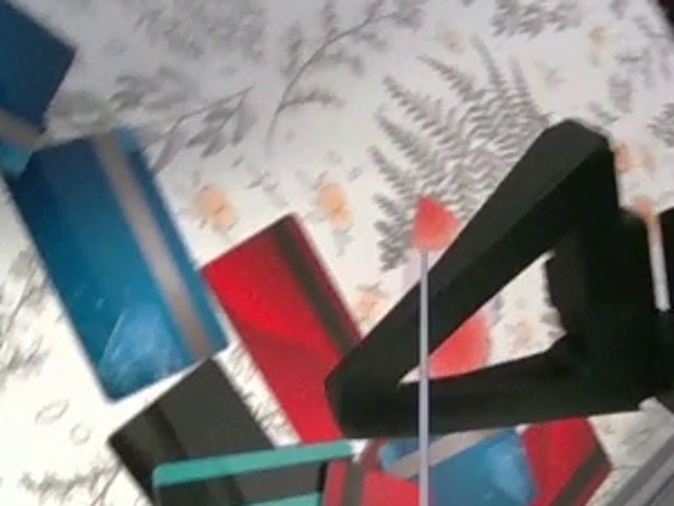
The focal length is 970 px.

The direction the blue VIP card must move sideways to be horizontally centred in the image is right.
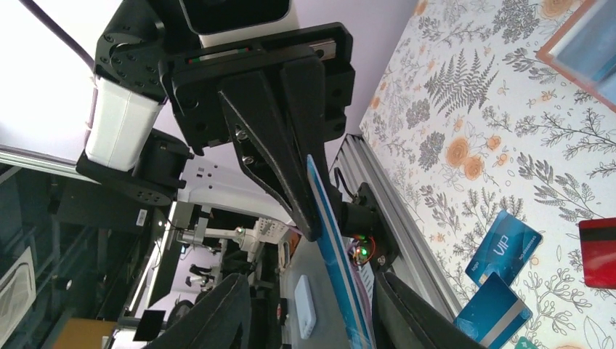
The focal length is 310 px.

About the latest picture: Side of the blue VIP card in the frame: right.
